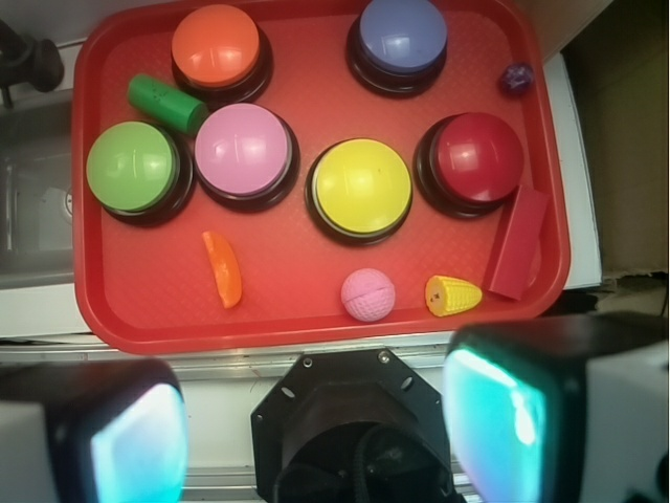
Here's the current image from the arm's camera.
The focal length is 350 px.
### does the camera sit more than 70 centimetres from the point at column 63, row 158
(Y/N)
N

### Where in the image do you see the small orange crescent toy, and how far from the camera (in cm)?
column 222, row 268, 27.6 centimetres

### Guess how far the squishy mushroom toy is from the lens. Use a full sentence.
I don't see a squishy mushroom toy.

### What distance is there between the point at column 18, row 119 and the point at column 82, row 85? Use a full sentence.
The Euclidean distance from the point at column 18, row 119 to the point at column 82, row 85 measures 8.5 centimetres.

### Is a pink domed button in the frame? (Y/N)
Y

### Give the pixel coordinates of a red plastic tray.
column 116, row 315

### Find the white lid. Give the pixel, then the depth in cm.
I don't see a white lid.

